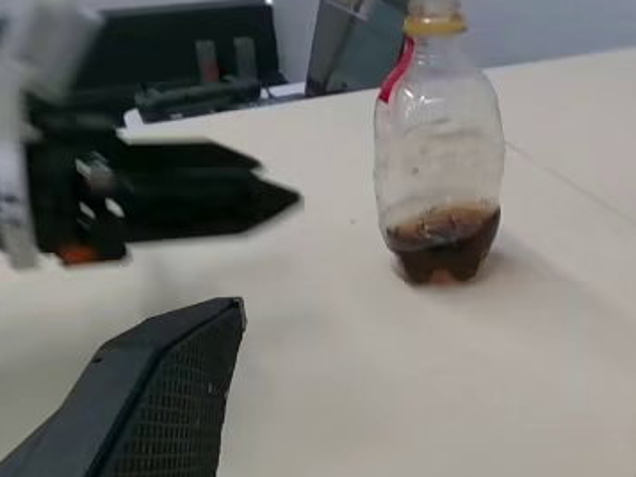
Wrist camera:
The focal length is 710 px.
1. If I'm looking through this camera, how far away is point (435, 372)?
Around 32.3 cm.
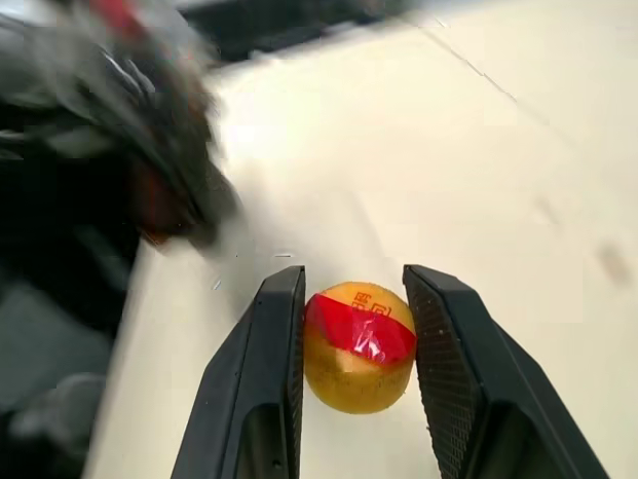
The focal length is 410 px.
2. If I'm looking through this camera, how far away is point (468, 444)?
Around 6.4 cm.
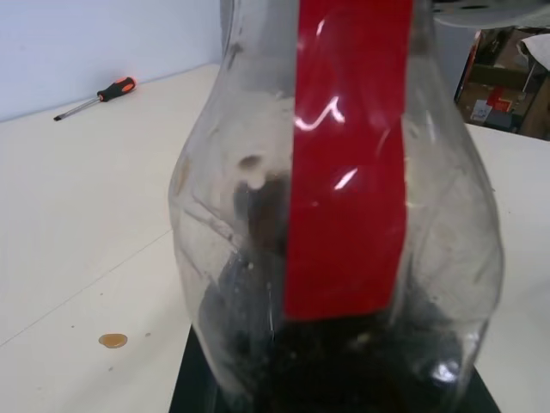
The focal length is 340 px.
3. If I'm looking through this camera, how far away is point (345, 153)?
Around 9.0 cm.
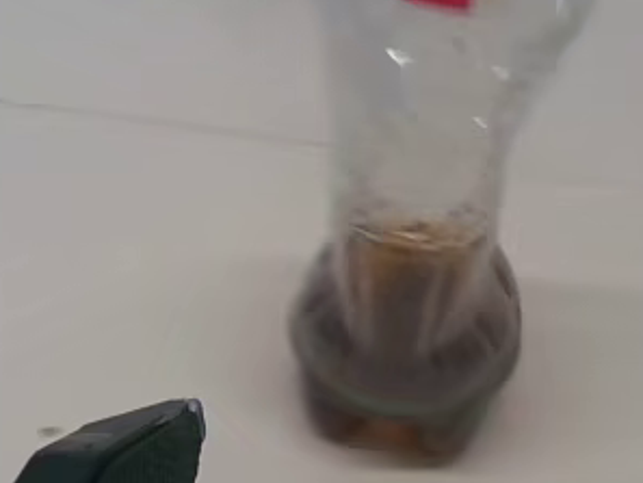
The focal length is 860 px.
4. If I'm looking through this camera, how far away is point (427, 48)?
Around 16.1 cm.
